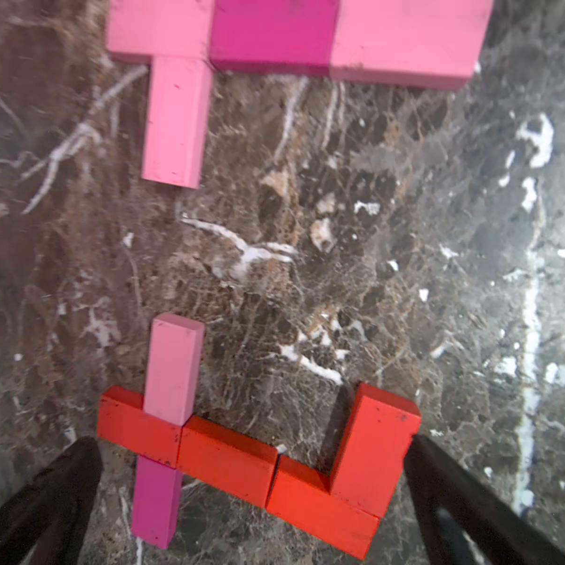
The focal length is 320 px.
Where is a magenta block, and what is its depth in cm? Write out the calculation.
Position in the image: (155, 504)
Opposite edges: (133, 500), (179, 505)
Size in pixels = √((179 - 133)² + (505 - 500)²) = 46 px
True size ≈ 3.2 cm
Distance = focal length × true size / size in pixels = 320 × 3.2 / 46 = 22.3 cm
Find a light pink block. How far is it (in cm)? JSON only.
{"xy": [173, 372], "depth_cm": 19.4}
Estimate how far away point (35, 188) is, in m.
0.220
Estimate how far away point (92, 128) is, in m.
0.201
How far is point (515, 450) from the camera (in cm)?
16.2
